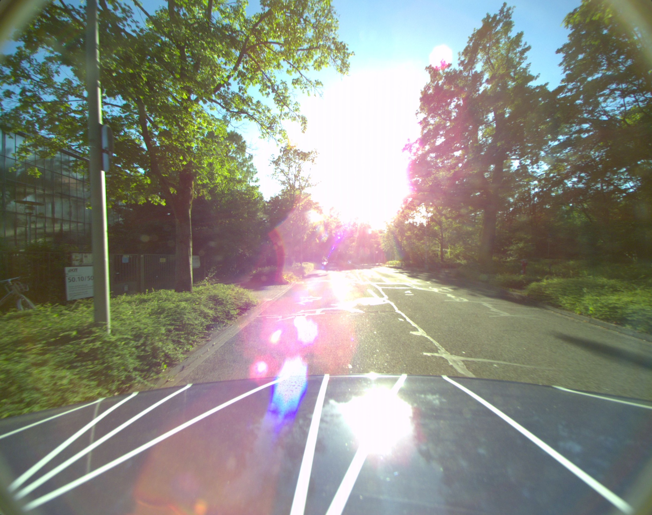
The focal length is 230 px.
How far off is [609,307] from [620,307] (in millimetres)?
259

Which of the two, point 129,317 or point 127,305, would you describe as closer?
point 129,317

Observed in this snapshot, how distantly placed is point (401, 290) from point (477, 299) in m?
3.73

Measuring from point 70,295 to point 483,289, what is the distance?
17.9 meters

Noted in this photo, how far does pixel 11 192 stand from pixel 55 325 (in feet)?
80.9

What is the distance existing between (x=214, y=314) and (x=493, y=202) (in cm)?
2111

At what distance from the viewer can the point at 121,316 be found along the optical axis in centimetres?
399

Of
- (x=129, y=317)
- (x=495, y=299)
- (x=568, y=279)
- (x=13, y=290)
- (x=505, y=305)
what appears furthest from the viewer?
(x=568, y=279)

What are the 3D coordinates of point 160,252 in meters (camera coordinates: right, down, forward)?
(-9.37, -0.42, 12.88)

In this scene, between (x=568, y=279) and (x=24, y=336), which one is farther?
(x=568, y=279)

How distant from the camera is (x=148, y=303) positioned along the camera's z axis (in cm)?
582

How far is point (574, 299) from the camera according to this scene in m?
6.84

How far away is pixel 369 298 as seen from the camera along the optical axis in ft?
34.7

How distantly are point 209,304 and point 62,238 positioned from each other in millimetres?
27011

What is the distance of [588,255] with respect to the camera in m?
27.8

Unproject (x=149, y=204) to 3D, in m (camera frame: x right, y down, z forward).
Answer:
(-3.90, -1.22, 5.03)

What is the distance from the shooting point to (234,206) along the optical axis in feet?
62.3

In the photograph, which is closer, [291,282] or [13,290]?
[13,290]

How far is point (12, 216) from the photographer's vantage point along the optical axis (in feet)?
56.5

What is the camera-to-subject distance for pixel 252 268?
2351 cm

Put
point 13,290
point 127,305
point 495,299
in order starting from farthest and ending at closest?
point 495,299 > point 127,305 > point 13,290

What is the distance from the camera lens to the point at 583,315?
238 inches

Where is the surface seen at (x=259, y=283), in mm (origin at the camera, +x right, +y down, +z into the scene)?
(-4416, 1540, 15047)
